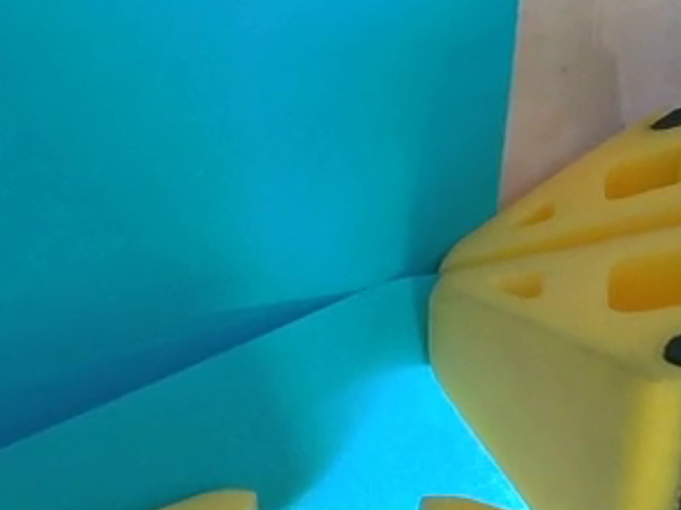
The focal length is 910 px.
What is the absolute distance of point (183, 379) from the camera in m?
0.098

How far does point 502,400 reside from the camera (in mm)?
101

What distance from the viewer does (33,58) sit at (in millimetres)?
78

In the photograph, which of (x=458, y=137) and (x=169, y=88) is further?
(x=458, y=137)

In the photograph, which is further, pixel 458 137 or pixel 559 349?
pixel 458 137

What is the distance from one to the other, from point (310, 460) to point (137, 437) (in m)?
0.025

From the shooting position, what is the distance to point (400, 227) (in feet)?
0.366

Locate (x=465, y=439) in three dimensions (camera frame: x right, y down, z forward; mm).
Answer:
(18, 26, 131)

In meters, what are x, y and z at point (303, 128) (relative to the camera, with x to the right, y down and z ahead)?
(-0.004, -0.014, 0.098)

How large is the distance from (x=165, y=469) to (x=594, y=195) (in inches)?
2.34

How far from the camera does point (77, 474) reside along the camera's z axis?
94mm

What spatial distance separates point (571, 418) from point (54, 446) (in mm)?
51

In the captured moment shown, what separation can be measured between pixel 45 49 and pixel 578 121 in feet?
0.249

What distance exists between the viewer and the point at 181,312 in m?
0.096

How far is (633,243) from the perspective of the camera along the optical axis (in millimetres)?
96

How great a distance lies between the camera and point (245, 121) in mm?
93

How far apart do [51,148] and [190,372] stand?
0.097 feet

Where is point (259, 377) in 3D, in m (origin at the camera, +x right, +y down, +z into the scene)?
(-0.009, 0.014, 0.104)

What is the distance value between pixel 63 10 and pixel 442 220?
5.5cm

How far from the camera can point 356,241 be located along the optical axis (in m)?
0.108
